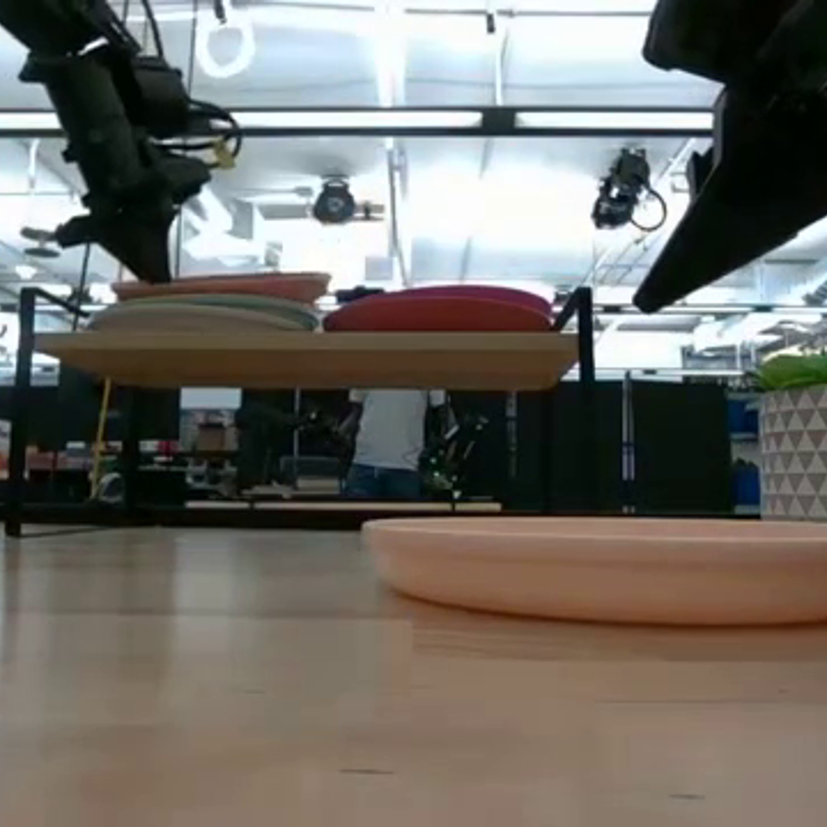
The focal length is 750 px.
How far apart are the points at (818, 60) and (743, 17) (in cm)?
8.4
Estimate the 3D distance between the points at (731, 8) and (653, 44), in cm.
4.9
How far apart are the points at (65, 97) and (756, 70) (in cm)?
56.5
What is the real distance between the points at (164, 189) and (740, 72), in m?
0.45
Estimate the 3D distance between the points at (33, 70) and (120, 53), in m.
0.08
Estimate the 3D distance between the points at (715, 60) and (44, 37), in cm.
57.0
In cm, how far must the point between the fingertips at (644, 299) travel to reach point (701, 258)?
3.8
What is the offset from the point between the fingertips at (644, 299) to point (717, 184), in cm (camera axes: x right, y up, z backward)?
1.5, 3.7, 4.2
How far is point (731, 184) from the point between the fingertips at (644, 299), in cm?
5.9
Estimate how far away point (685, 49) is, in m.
0.32
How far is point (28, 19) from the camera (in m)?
0.62
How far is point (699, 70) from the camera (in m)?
0.33
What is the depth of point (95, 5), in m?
0.64
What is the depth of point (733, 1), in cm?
28.2
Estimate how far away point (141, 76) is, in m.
0.69
